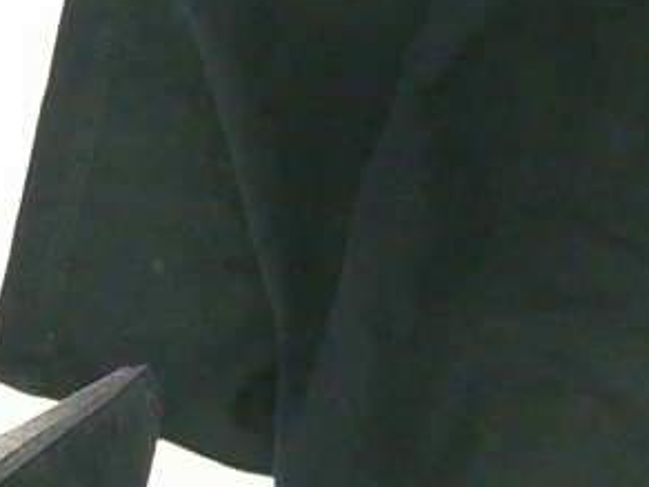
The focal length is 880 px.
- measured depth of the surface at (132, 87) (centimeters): 28.4
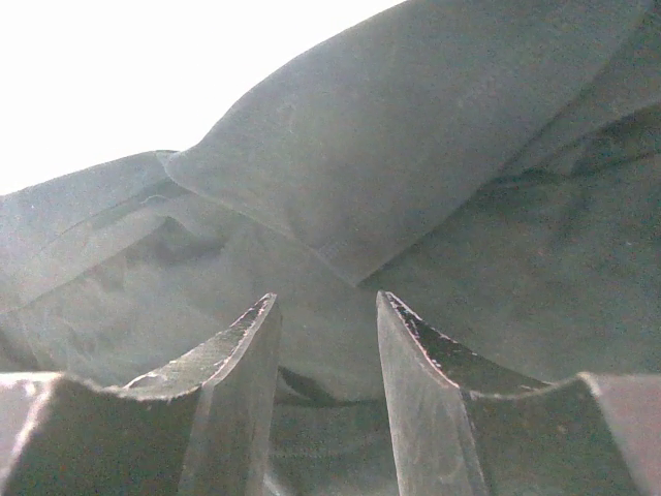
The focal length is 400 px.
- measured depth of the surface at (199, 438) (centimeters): 6.0
